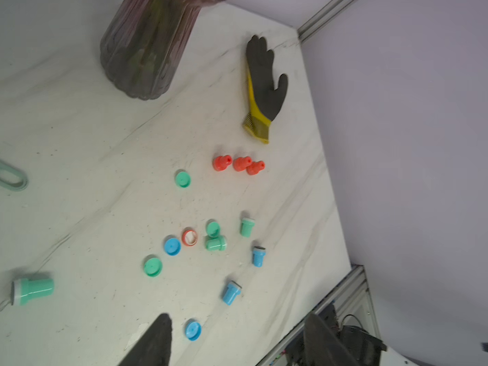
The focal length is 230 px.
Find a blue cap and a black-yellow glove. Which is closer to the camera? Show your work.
Blue cap: pixel (172, 246), depth: about 37.5 cm
Black-yellow glove: pixel (266, 98), depth: about 54.4 cm
Compare the depths: 37.5 < 54.4
Answer: blue cap
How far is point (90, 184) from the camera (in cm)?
31.8
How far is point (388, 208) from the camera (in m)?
0.669
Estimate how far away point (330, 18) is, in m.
0.675
